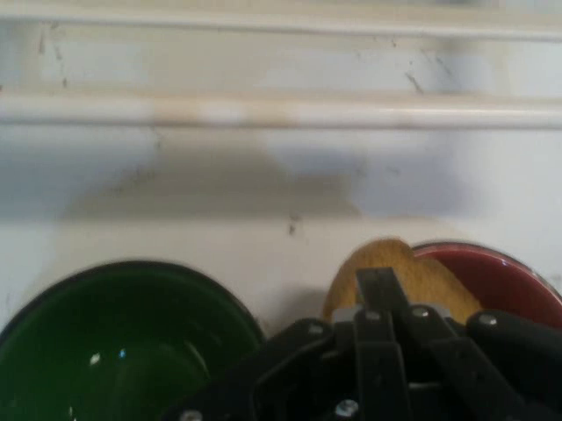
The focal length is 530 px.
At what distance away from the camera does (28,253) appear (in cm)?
35.1

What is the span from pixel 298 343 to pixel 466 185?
324 mm

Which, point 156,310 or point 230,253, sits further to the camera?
point 230,253

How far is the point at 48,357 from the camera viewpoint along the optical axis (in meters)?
0.29

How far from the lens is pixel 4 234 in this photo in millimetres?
354

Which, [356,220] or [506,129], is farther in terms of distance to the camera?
[356,220]

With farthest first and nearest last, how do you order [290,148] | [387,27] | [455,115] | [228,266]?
1. [290,148]
2. [228,266]
3. [455,115]
4. [387,27]

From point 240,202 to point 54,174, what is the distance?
0.13 m

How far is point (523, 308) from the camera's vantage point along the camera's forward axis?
0.33 m

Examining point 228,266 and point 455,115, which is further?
point 228,266

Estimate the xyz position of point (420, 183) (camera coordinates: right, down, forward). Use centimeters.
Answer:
(10.7, -2.0, 41.0)

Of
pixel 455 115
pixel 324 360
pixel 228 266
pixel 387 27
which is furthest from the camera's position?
pixel 228 266

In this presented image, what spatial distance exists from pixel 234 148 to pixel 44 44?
0.555 ft

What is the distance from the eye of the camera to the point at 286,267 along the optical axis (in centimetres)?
37.1

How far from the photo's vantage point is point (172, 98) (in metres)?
0.27

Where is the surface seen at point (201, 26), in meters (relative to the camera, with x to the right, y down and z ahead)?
(-0.037, -0.086, 0.251)

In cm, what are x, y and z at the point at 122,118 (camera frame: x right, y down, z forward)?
(-8.0, -4.6, 26.7)

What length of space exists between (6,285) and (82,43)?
0.20m

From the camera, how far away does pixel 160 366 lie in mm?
328

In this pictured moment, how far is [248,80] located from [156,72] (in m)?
0.07

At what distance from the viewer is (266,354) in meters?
0.12

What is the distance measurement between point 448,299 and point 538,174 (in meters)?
0.18

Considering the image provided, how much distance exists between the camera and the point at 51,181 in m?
0.37
